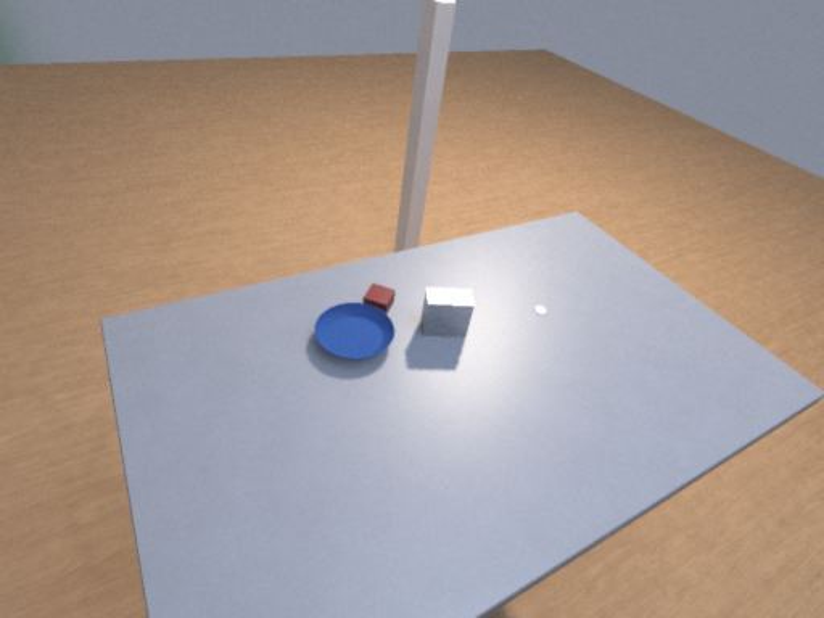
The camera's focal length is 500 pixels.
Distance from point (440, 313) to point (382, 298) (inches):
4.5
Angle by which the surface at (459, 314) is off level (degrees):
90
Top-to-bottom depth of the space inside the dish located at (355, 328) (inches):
0.7
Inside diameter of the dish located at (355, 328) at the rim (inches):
5.1
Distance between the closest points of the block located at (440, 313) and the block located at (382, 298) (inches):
2.3
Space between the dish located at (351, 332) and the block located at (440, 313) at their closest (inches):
2.0
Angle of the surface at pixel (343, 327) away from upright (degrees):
89
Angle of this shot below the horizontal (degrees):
41
